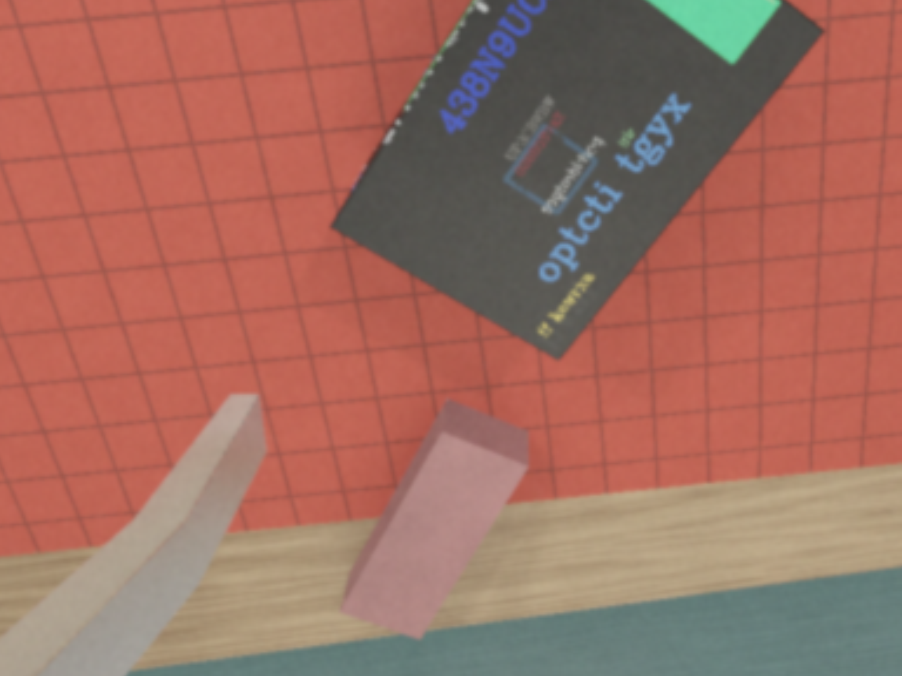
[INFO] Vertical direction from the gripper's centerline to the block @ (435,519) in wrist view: down
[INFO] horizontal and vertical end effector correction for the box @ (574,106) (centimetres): left 0.1, up 2.5
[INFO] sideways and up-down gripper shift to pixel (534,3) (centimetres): left 1.1, up 5.1
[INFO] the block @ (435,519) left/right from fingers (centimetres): left 5.3
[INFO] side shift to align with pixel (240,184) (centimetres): left 11.4
